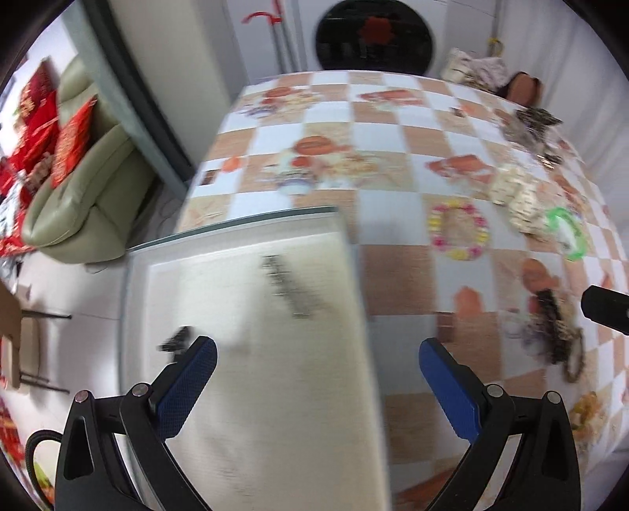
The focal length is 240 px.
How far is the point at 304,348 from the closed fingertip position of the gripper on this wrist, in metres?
0.055

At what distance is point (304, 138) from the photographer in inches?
10.97

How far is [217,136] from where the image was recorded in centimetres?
30.1

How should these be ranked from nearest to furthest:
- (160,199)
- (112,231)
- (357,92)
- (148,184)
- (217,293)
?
(217,293), (357,92), (112,231), (148,184), (160,199)

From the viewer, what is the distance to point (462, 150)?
0.839ft

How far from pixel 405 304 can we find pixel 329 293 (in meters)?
0.064

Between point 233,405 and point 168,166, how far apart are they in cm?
95.9

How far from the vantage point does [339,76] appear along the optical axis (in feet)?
1.127

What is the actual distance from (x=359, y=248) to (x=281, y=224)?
0.232 feet

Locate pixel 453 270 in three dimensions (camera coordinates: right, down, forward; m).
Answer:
(0.124, 0.001, 0.196)

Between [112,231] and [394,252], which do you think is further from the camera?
[112,231]

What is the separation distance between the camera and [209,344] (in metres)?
0.101

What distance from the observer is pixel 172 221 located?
96.3 cm

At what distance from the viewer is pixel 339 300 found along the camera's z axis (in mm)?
193

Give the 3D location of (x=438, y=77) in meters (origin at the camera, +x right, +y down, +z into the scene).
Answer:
(0.523, -0.826, 0.701)

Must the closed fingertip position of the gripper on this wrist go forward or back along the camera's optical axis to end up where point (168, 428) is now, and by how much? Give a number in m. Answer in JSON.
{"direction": "back", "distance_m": 0.073}

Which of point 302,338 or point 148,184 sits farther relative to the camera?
point 148,184

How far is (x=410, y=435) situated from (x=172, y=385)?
172mm

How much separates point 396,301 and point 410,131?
0.771 ft

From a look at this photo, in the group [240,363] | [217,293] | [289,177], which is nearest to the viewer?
[240,363]

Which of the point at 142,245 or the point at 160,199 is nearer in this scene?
the point at 142,245

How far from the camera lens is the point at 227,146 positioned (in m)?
0.288

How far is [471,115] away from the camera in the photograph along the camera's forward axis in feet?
0.948

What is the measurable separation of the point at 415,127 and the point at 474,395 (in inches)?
13.03

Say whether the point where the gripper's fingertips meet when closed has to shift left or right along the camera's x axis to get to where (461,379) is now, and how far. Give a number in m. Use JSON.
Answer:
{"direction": "right", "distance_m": 0.053}

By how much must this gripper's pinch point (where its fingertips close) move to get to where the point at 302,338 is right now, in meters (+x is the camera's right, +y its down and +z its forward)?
(-0.011, 0.019, 0.051)

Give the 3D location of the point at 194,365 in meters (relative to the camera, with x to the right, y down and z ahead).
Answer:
(-0.050, 0.040, 0.084)
